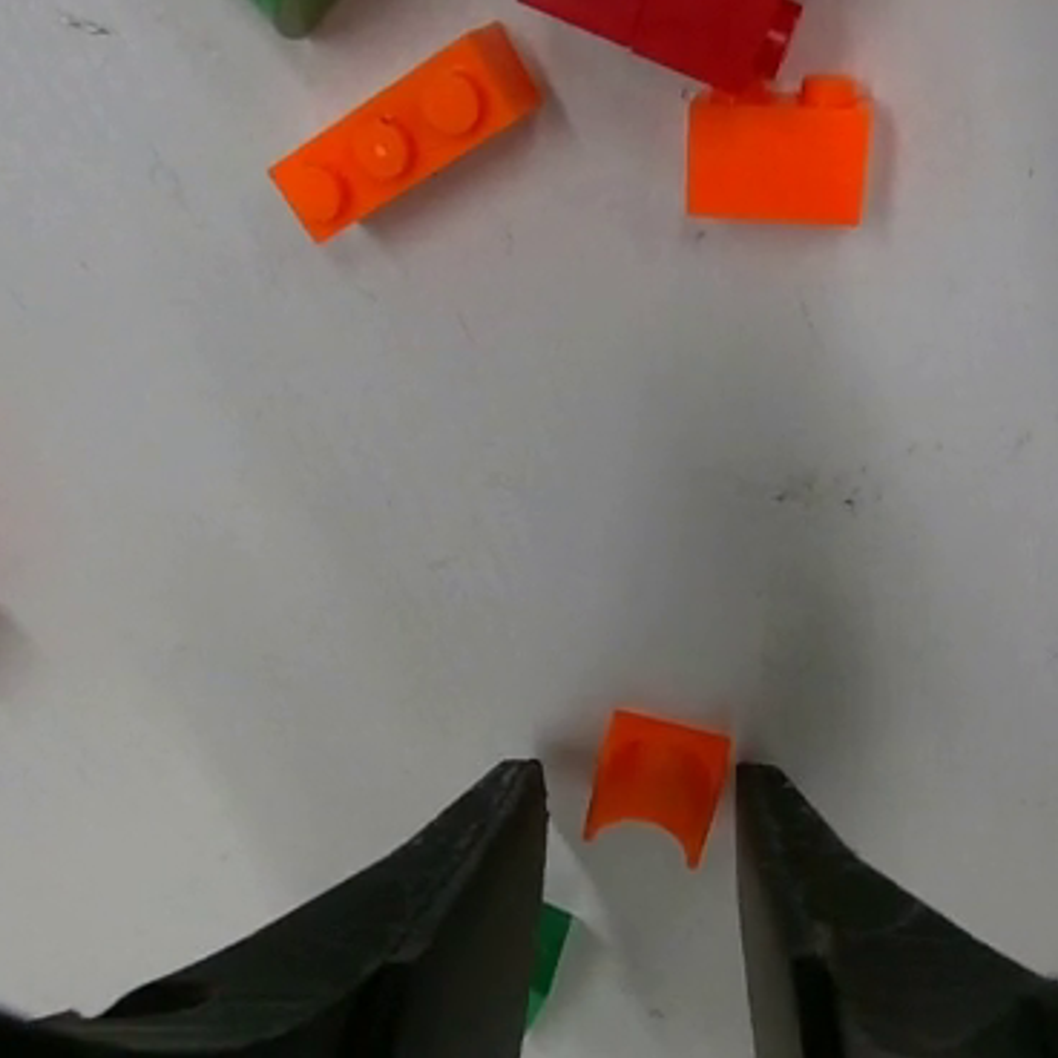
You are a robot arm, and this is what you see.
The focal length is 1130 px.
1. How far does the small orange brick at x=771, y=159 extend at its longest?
16 millimetres
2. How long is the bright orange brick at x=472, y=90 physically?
24 millimetres
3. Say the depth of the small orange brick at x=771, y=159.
97 millimetres
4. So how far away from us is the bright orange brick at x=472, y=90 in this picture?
95 millimetres
